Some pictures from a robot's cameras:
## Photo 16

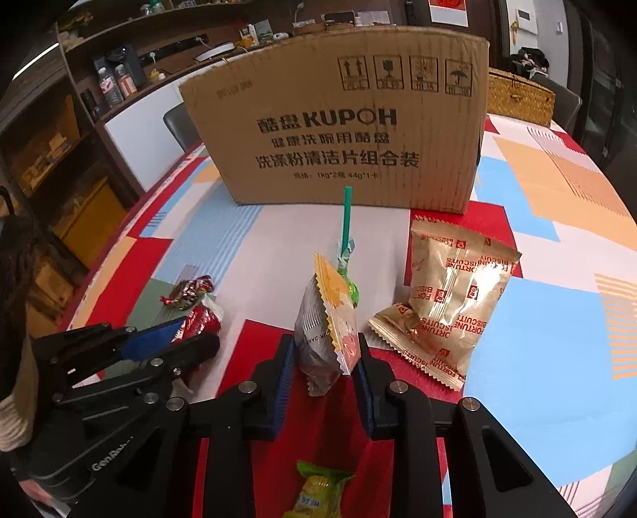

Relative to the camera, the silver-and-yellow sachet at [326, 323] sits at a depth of 9.5 centimeters.
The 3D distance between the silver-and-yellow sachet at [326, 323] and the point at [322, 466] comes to 8.9 centimeters.
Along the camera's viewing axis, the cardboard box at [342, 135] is 15.5 centimeters out.
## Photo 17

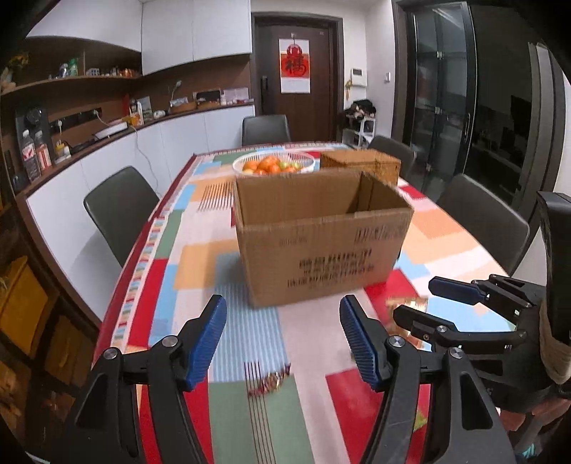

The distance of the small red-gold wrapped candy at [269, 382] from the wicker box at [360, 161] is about 60.1 centimeters.
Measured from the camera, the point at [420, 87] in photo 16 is 10.7 centimeters away.
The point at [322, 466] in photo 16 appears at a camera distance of 10.7 centimeters.
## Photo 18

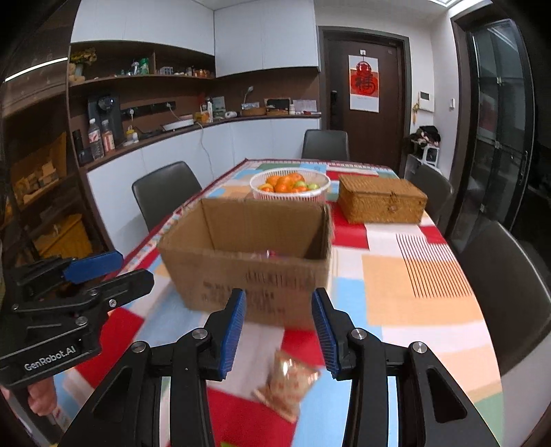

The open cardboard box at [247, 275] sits 24.7 centimeters from the camera.
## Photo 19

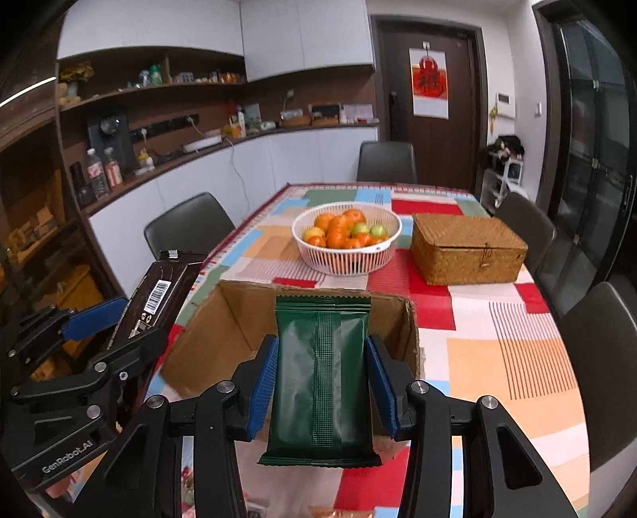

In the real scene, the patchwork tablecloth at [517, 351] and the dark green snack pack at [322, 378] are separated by 40.7 centimeters, point to point.
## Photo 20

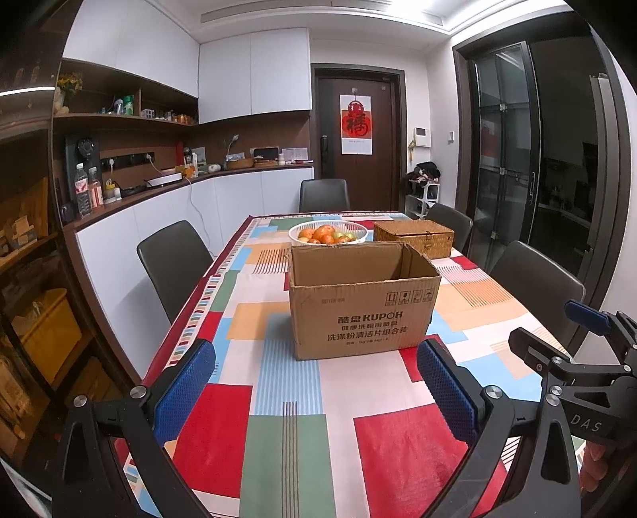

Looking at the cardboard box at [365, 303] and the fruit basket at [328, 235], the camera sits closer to the cardboard box.
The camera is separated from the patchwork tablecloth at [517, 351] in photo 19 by 31.1 centimeters.
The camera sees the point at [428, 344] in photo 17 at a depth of 24.5 centimeters.
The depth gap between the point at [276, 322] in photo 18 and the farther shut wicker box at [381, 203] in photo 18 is 22.3 centimeters.
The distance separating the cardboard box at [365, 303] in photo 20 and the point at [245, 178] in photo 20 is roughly 197.9 centimeters.
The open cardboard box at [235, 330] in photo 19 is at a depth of 33.1 centimeters.
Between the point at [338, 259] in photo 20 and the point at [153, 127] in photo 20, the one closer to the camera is the point at [338, 259] in photo 20.
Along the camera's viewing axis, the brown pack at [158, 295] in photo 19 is 13.1 centimeters out.
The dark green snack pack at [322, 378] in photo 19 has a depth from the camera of 10.4 centimeters.
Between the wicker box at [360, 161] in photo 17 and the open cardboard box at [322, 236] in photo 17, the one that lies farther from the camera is the wicker box.
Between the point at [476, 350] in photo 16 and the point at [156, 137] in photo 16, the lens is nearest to the point at [476, 350] in photo 16.
